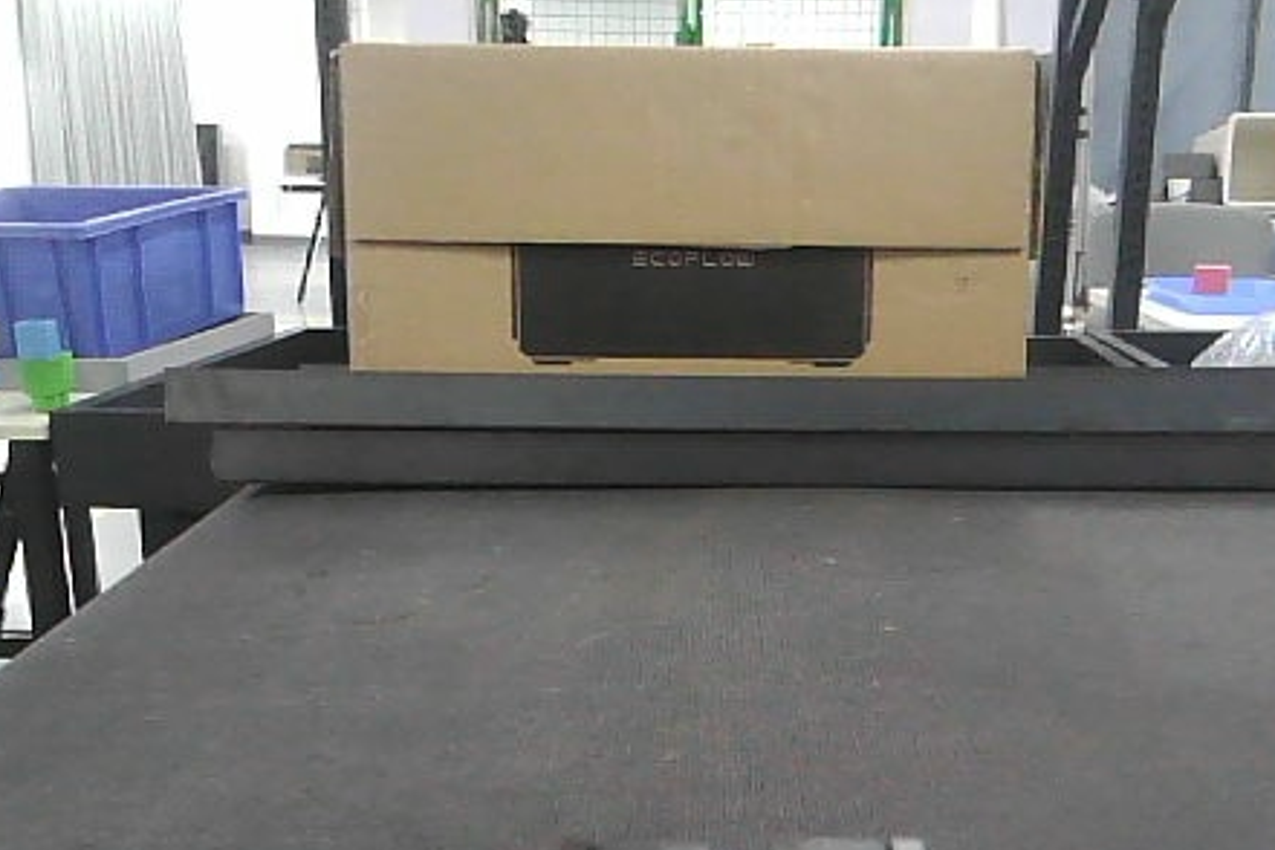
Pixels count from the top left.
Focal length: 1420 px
| the cardboard box at (x=588, y=209) long side | 0.45 m. |
| true width of the cardboard box at (x=588, y=209) | 0.21 m. |
| viewer distance to the blue bin at (x=140, y=267) | 1.56 m. |
